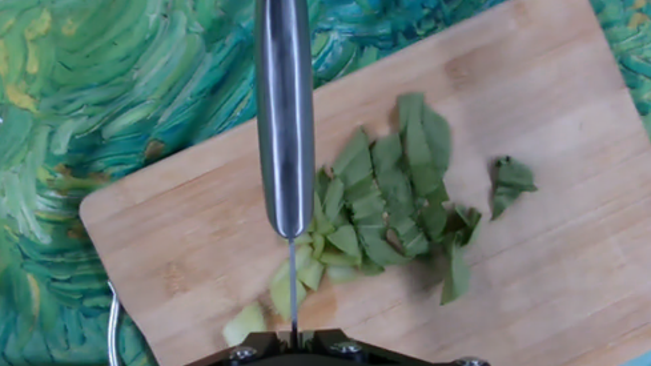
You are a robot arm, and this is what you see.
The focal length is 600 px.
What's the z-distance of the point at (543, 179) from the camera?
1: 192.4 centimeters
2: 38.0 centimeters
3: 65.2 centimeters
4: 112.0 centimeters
2
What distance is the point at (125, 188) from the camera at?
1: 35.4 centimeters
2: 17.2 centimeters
1
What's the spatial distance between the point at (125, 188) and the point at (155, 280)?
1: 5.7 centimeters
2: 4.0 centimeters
1
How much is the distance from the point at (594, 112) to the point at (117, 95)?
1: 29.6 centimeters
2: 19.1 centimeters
1
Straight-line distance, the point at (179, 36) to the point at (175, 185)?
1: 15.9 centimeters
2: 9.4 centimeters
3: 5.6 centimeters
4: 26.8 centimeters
2
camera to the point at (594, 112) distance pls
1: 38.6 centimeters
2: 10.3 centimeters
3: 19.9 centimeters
1
